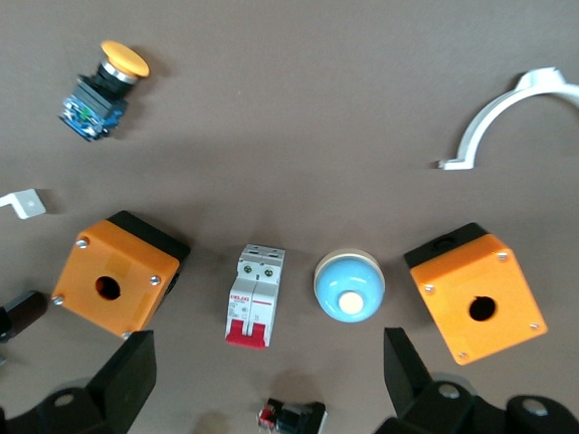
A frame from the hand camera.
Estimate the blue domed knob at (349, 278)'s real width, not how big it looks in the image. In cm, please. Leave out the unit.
5.9

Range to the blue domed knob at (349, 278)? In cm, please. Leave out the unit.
32.3

